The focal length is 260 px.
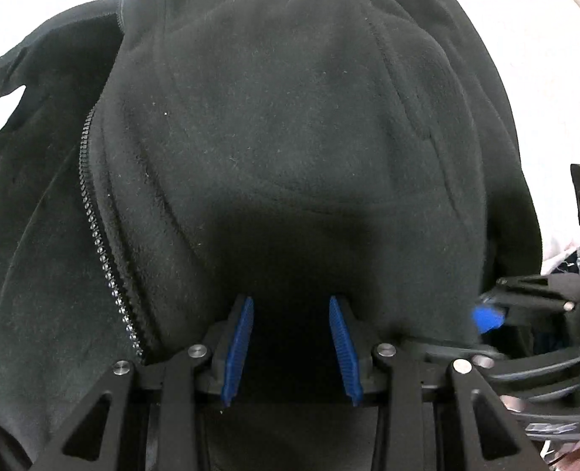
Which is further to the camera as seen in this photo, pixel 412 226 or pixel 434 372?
pixel 412 226

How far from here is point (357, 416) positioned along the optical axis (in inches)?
4.38

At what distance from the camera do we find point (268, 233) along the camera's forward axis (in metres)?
0.115

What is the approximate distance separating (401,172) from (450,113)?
0.065 m

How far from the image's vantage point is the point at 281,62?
12.4cm

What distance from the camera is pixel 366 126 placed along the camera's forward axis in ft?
0.416

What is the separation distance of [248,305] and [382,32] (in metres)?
0.194

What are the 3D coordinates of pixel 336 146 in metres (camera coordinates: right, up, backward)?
(0.023, 0.045, -0.123)

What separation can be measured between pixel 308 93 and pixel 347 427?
0.593 ft

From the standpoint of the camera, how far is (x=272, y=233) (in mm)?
116

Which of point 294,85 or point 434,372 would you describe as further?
point 294,85

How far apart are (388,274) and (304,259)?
43 mm

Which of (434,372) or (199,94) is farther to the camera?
(199,94)

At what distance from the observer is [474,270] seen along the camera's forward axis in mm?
126

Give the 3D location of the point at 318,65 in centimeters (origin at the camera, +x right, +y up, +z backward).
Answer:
(1.6, 9.7, -12.6)

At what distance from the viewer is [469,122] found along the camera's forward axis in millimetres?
134

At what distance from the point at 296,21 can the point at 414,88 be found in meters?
0.089

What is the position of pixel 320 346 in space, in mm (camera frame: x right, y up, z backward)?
(14, -52, -114)

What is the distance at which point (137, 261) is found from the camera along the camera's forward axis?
107 millimetres

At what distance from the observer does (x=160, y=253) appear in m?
0.107

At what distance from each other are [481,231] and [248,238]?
5.45 inches
